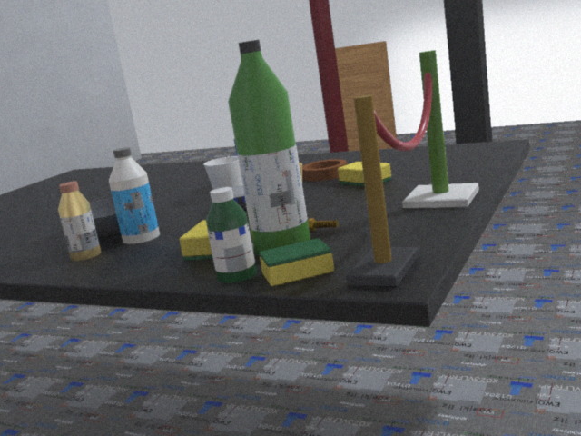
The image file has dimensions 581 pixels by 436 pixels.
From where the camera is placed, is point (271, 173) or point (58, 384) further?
point (58, 384)

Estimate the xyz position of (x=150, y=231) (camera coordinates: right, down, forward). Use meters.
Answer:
(-0.250, 0.023, 1.170)

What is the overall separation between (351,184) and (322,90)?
5.492ft

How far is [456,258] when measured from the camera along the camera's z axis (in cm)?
86.3

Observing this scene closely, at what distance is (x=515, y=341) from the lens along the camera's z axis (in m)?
1.938

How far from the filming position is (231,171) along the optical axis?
1.373 metres

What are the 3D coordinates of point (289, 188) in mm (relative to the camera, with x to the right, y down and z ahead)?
(-2, -43, 954)

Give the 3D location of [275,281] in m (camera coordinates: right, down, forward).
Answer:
(-0.020, 0.082, 0.859)

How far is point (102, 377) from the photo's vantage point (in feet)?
6.939

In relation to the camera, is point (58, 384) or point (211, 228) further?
point (58, 384)

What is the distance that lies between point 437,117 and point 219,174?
1.614 ft

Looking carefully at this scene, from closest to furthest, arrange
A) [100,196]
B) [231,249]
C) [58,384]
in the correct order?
1. [231,249]
2. [100,196]
3. [58,384]

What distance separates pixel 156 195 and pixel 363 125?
0.846 meters

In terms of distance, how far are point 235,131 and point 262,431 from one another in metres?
1.000

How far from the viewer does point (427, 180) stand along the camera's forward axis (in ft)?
4.197

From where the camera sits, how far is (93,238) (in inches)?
44.25

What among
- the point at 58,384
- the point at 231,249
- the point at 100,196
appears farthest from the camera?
the point at 58,384

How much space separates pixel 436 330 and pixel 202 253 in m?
1.256

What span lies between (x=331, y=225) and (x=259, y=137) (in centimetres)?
21.2

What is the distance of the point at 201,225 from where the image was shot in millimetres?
1068

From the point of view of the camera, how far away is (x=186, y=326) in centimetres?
240.3

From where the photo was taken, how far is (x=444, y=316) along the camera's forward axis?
2162 mm
